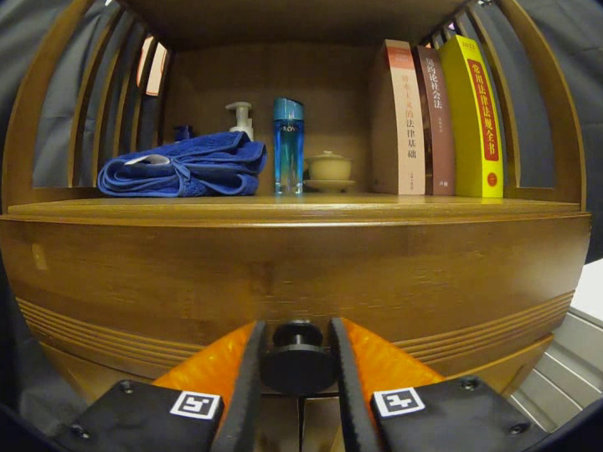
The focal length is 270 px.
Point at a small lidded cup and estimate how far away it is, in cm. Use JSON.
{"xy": [329, 168], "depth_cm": 44.0}
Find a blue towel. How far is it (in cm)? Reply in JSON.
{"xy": [182, 168], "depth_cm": 24.9}
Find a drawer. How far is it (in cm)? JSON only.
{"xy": [287, 280], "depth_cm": 14.6}
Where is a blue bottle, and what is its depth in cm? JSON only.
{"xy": [289, 145], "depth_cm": 46.1}
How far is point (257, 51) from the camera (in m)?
0.49
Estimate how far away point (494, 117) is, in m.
0.27
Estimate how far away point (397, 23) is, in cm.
37.6
